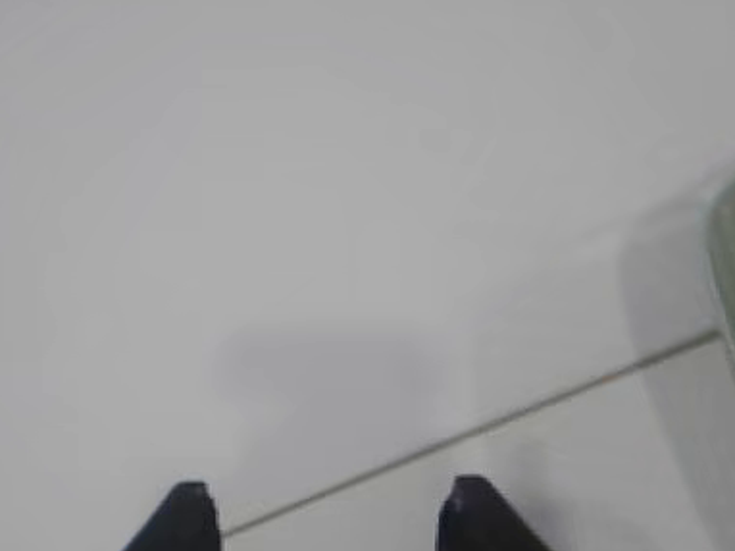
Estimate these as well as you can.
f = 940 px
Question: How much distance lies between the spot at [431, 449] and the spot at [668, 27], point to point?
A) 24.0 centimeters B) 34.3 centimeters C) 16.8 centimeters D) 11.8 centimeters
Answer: A

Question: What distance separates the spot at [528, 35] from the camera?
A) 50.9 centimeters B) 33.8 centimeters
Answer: A

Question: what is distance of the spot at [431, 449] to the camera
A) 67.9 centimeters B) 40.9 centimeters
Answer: B

